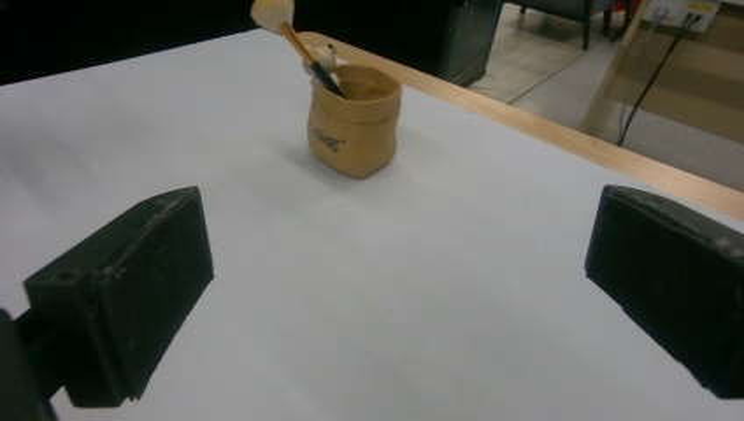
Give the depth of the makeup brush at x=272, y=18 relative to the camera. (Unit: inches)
10.7 inches
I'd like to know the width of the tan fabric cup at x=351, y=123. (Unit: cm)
7.6 centimeters
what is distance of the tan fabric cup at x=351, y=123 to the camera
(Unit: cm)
31.1 centimeters
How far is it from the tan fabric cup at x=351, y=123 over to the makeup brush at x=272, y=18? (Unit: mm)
95 millimeters
